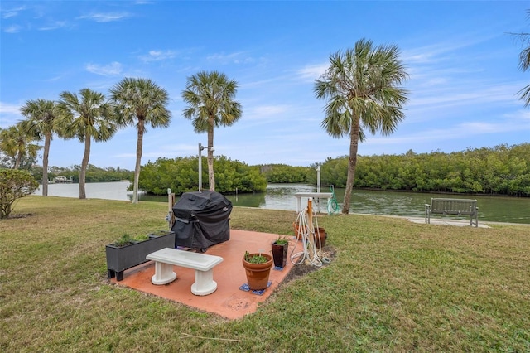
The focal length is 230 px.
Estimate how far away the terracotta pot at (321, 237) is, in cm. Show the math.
Endpoints: (319, 226), (321, 248)
Actual span ≈ 38.8 cm
Span in pixels = √((321 − 319)² + (248 − 226)²) = 22 px
Depth = focal length × actual span ÷ span in pixels = 230 × 38.8 ÷ 22 = 405.6 cm
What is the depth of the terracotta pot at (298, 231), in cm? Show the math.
Endpoints: (296, 222), (299, 240)
Actual span ≈ 32.5 cm
Span in pixels = √((299 − 296)² + (240 − 222)²) = 18 px
Depth = focal length × actual span ÷ span in pixels = 230 × 32.5 ÷ 18 = 415.3 cm
